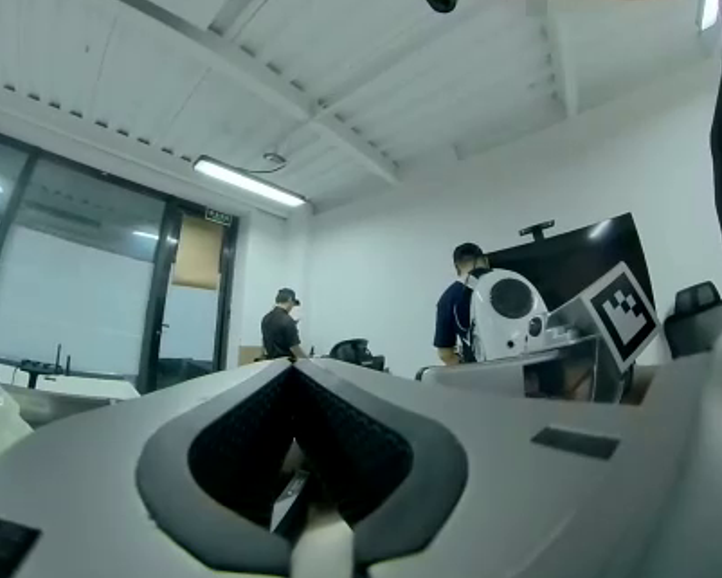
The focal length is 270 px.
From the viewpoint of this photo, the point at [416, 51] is 1.49 metres away.
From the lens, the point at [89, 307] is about 1.88 metres away.
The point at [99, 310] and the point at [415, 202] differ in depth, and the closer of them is the point at [99, 310].
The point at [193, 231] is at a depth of 2.86 metres.
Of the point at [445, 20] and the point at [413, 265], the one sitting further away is the point at [413, 265].
